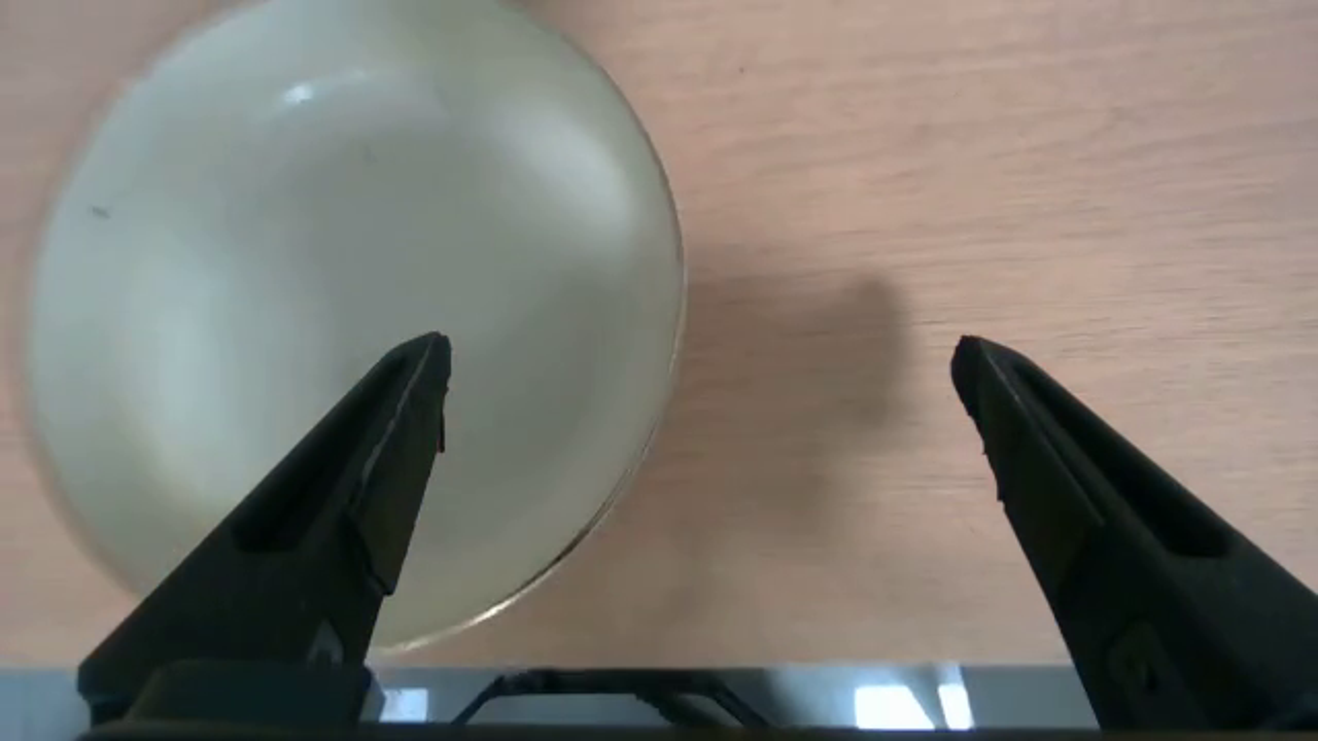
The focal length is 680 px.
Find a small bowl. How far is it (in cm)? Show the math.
Pixel: (353, 353)
Edge pixels: (46, 231), (669, 381)
Size in the image = √((669 - 46)² + (381 - 231)²) = 641 px
Actual size ≈ 15.3 cm
Depth = focal length · actual size / size in the image = 680 · 15.3 / 641 = 16.2 cm
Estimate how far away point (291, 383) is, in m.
0.164
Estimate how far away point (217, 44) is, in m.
0.163
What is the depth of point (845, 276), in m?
0.157
